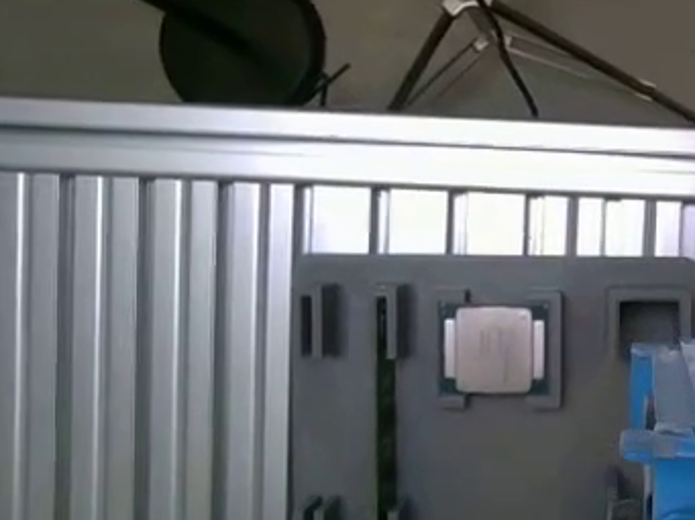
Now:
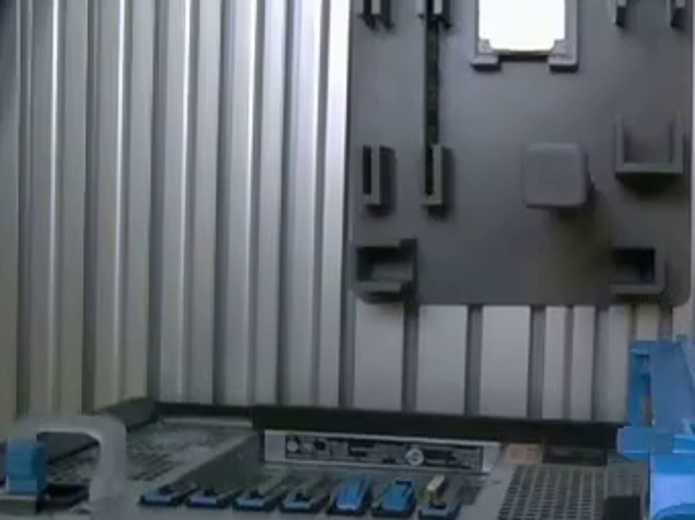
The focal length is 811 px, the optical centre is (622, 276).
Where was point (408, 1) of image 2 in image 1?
[357, 336]
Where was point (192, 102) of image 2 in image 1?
[101, 443]
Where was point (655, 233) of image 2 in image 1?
out of view
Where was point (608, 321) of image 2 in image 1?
out of view
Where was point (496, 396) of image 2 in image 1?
out of view
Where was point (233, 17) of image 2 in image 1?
[150, 340]
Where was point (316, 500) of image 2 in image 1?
out of view
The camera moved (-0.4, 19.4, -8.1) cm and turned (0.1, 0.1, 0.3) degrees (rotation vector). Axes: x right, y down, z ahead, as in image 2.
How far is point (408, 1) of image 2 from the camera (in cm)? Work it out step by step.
In image 1: (357, 336)
Lens distortion: small
Corrected for the turn = (357, 336) rotated by (-0.1, -0.1, -0.3) degrees = (356, 339)
Parallax in y = 339 - 1 = 338 px
Pixels from centre = 339 - 276 = 63 px
Depth = (focal length * move down - pixels from centre * move ahead) / parallax = (811 * 19.4 - 63 * (-8.1)) / 338 = (15733.4 - (-510.3)) / 338 = 16243.7 / 338 = 48.1 cm
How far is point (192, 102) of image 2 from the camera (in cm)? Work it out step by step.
In image 1: (101, 443)
Lens distortion: too large to triangulate
Depth: about 48.8 cm
